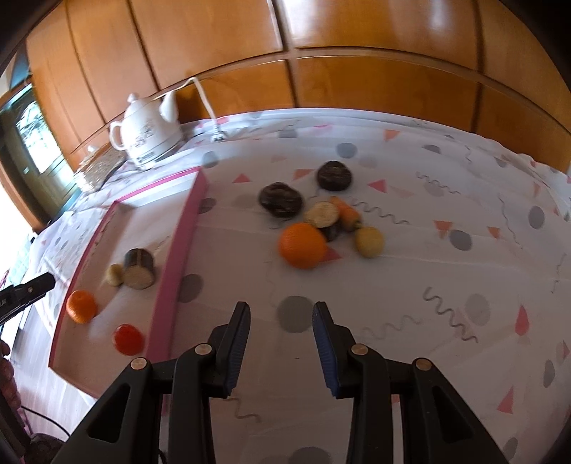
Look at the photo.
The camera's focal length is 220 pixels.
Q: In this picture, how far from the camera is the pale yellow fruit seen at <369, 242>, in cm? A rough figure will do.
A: 18 cm
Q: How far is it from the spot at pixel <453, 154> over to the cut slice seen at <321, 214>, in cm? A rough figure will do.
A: 25 cm
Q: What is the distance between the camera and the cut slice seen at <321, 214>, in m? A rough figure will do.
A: 0.20 m
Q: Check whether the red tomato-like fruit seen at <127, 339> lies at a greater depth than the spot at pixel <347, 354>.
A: yes
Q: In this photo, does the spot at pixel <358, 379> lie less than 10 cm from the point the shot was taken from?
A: yes
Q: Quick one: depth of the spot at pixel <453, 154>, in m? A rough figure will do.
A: 0.23 m
